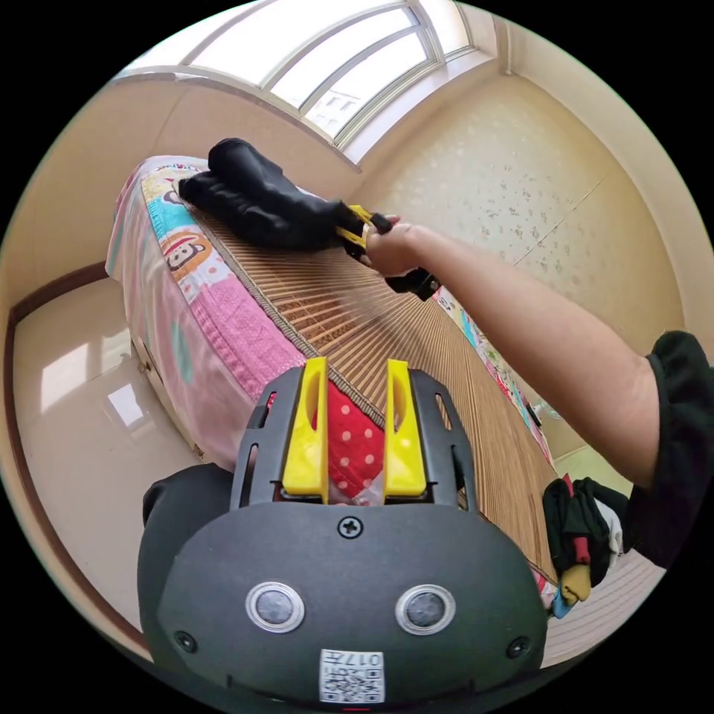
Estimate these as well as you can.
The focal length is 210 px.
Please identify which of the spot at column 222, row 414 and the patchwork bed cover at column 201, row 297 is nearest the camera. Answer in a sentence. Answer: The patchwork bed cover at column 201, row 297 is closer.
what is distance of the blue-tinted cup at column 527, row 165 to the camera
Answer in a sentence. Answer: I can't find the blue-tinted cup in this picture.
distance camera the spot at column 309, row 471
Answer in a sentence. Answer: That's 0.066 metres.
